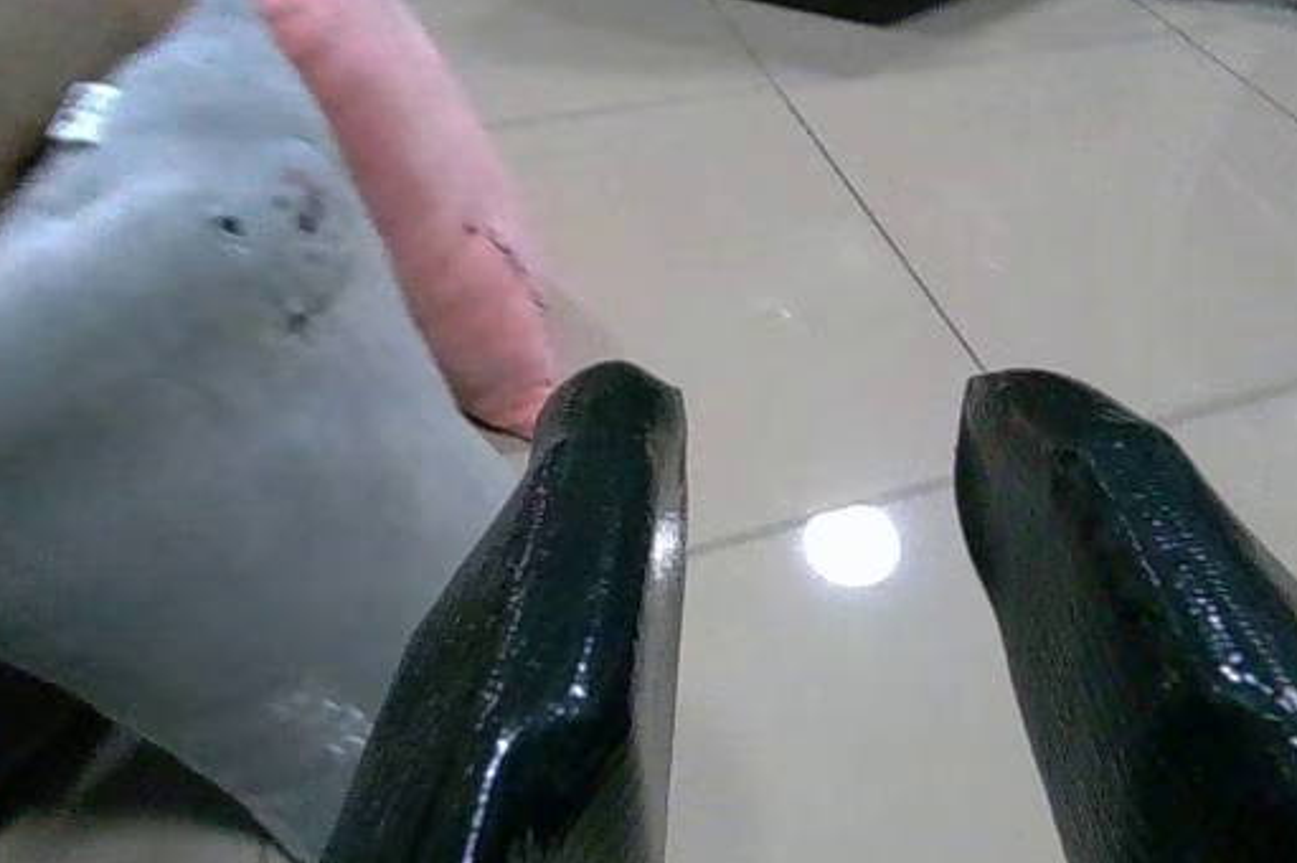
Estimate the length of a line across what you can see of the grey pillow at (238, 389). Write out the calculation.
Actual size ≈ 21.2 cm
Edges: (53, 680), (359, 201)
Apparent size = √((359 - 53)² + (680 - 201)²) = 568 px
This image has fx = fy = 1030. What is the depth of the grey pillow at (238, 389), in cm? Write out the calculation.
Distance from the camera = focal length · actual size / apparent size = 1030 · 21.2 / 568 = 38.4 cm
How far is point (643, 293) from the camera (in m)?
0.843
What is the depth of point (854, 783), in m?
0.572
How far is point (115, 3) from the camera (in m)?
0.481
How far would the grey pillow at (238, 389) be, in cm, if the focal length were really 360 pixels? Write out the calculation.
Distance from the camera = focal length · actual size / apparent size = 360 · 21.2 / 568 = 13.4 cm
